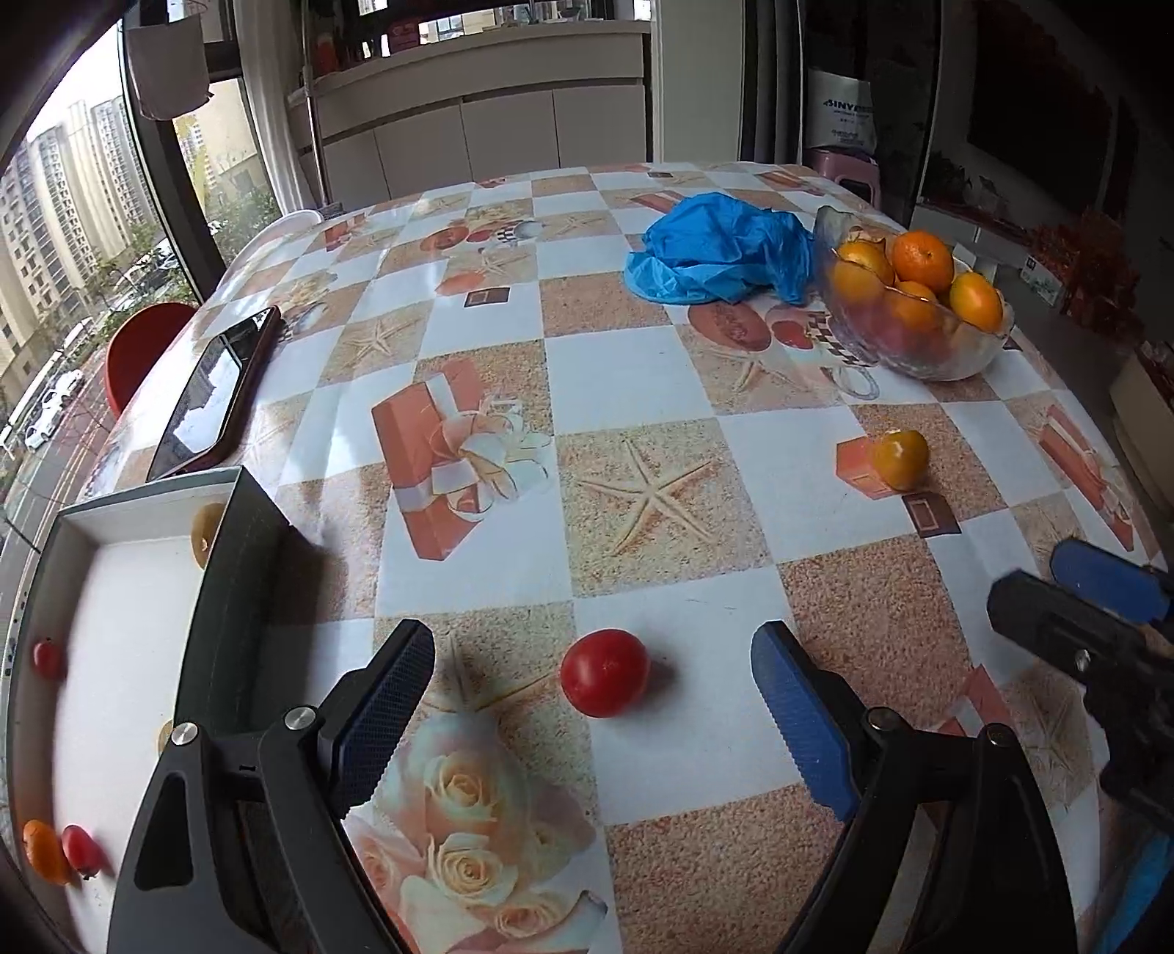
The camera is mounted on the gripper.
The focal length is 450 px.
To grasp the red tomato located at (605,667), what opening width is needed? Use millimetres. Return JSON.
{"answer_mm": 23}
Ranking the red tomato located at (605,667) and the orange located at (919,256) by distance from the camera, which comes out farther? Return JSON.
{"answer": "orange"}
